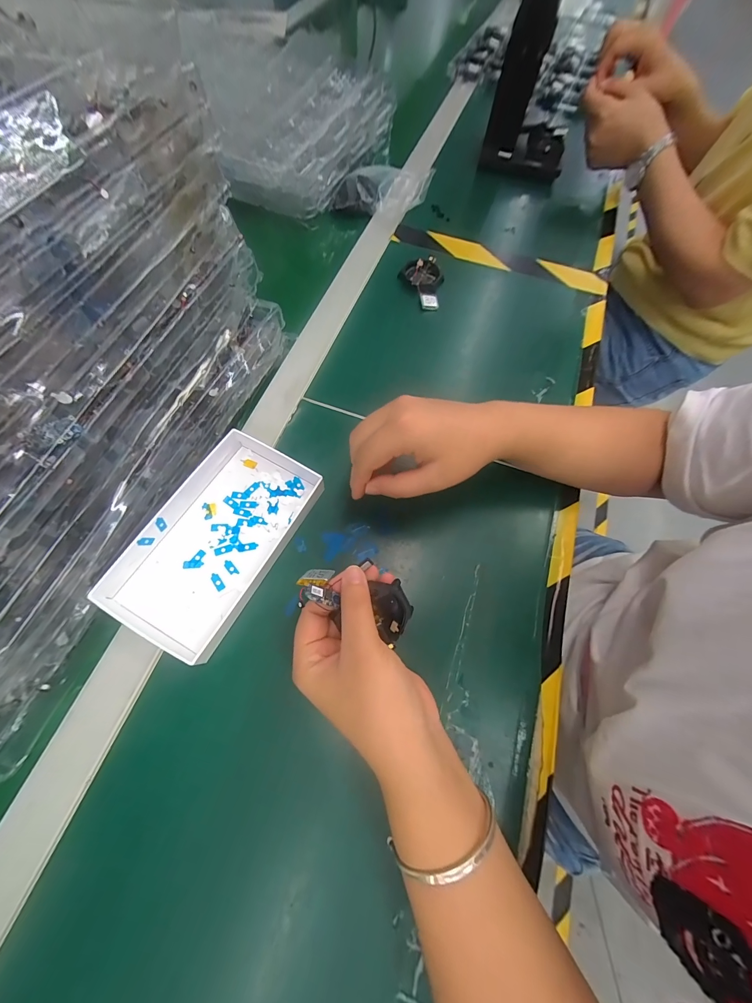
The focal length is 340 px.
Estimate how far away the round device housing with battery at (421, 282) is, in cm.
43.8
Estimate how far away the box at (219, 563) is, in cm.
29.2
